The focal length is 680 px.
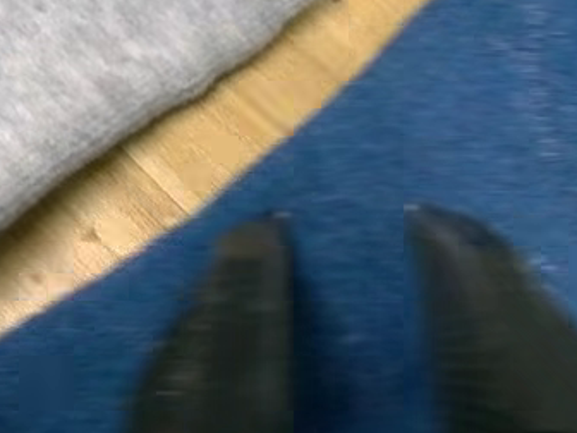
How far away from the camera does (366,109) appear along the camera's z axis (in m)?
0.116

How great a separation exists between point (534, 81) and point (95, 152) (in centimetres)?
7.8

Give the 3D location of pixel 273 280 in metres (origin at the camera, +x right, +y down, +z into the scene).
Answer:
(-0.002, 0.008, 0.083)

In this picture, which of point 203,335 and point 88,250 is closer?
point 203,335

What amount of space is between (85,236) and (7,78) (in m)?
0.029

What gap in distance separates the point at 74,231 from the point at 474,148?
0.225 feet

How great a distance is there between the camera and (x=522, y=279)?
3.13 inches

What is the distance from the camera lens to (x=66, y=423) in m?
0.094

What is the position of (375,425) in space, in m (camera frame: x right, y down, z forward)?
(0.012, 0.030, 0.098)

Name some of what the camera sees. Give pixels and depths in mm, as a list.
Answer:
- blue sock (570, 198): 115 mm

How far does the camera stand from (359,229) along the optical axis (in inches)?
4.24

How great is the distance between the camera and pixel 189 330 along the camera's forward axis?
7.6 cm

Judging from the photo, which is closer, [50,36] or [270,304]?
[270,304]

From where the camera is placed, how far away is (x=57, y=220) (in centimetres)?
11.1

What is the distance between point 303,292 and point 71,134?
4.5 centimetres

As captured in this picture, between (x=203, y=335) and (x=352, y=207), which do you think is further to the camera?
(x=352, y=207)

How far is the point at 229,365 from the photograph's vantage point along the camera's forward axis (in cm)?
7.0

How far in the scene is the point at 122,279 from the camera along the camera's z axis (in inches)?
4.04
